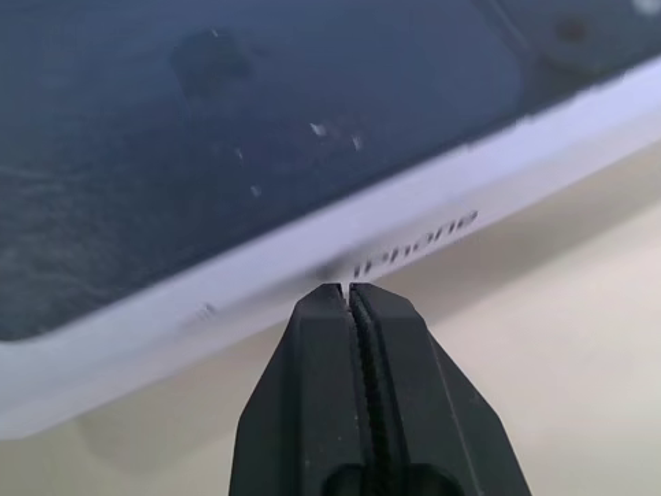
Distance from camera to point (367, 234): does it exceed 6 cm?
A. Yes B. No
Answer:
A.
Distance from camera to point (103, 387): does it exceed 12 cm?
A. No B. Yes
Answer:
A.
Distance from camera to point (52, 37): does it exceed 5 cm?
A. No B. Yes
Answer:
B.
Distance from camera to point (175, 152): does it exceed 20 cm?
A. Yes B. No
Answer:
B.
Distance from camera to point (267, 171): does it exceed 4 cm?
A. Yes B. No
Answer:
A.
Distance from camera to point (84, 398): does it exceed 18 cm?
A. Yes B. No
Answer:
B.
